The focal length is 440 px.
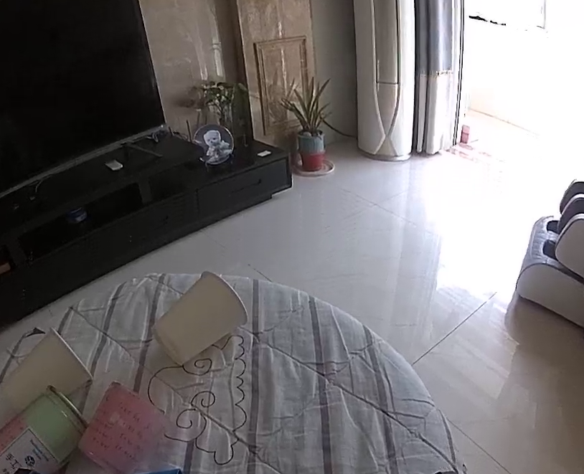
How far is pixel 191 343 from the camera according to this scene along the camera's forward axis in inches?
17.78

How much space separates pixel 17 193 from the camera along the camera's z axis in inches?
66.08

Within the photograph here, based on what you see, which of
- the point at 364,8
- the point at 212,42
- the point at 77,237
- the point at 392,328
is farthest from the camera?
the point at 364,8

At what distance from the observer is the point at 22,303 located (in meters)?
1.563

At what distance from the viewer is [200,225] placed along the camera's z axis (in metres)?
2.055

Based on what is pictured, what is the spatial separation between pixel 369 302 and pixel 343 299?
0.097 m

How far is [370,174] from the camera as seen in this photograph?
2.564 metres

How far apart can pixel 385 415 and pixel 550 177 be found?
2821mm

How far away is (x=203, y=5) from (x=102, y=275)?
1440 mm

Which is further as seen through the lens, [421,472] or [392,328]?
[392,328]

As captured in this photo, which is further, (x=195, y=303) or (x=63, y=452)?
(x=195, y=303)

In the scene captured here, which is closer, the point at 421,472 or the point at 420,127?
the point at 421,472

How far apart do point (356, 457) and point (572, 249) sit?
1.440 meters

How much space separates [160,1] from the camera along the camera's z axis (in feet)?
6.100

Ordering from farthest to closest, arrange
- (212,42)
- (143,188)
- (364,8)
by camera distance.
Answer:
1. (364,8)
2. (212,42)
3. (143,188)

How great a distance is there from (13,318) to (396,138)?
2342mm

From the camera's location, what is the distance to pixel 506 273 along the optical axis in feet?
5.794

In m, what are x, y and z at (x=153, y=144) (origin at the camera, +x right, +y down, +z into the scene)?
(-0.635, -0.462, 2.011)

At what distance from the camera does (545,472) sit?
3.275 ft

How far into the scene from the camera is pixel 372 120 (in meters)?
2.690

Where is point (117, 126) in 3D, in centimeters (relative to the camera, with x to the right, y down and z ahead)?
(-73.9, -52.1, 181.7)

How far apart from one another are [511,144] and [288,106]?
1678 mm

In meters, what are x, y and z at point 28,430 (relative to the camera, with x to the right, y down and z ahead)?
(-0.231, 0.160, 0.310)
